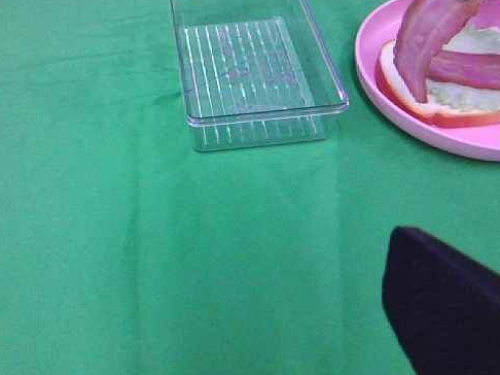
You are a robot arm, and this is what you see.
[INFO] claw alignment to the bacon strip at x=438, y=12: Right by 0.195 meters, up by 0.020 meters
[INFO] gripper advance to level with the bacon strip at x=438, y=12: 0.284 meters
